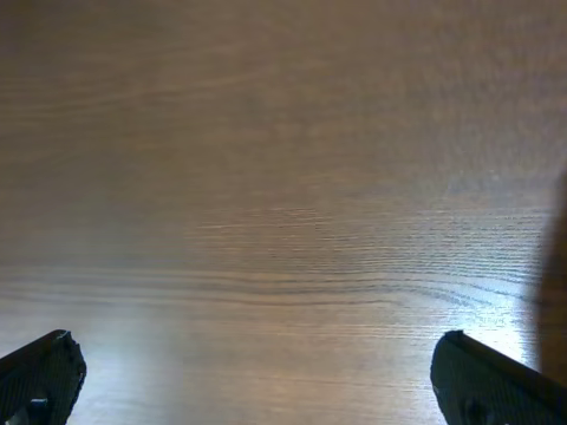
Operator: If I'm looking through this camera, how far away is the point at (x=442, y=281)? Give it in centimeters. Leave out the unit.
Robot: 28.9
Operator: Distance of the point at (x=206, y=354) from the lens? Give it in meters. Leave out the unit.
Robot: 0.339
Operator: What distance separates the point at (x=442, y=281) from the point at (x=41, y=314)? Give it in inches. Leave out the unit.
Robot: 14.4
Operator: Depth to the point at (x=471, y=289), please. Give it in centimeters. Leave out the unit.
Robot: 28.7
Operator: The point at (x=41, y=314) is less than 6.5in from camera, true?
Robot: No
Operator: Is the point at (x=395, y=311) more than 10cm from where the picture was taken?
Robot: Yes
